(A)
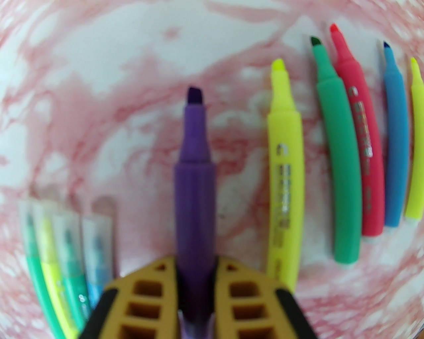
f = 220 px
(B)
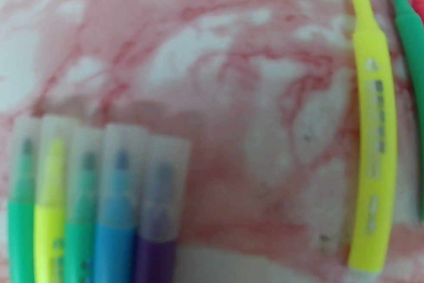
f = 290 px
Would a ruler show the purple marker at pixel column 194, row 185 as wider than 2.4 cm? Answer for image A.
No.

